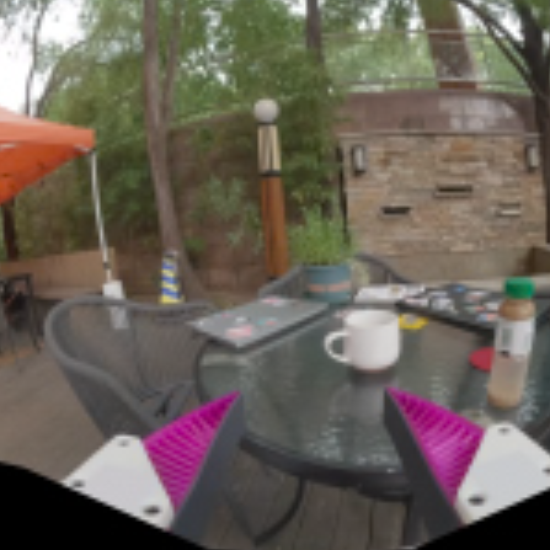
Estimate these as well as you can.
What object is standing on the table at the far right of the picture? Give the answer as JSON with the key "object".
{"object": "bottle"}
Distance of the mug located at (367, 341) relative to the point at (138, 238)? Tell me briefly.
About 12.9ft.
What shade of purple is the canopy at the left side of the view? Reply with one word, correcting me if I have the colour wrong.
Orange
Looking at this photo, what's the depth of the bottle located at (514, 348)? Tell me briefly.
The bottle located at (514, 348) sits about 1.0ft away.
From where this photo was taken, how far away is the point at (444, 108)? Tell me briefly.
Approximately 9.7ft.
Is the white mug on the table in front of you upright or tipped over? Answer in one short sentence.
The white mug is upright.
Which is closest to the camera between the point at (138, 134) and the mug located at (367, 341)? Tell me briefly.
The mug located at (367, 341) is nearer the lens.
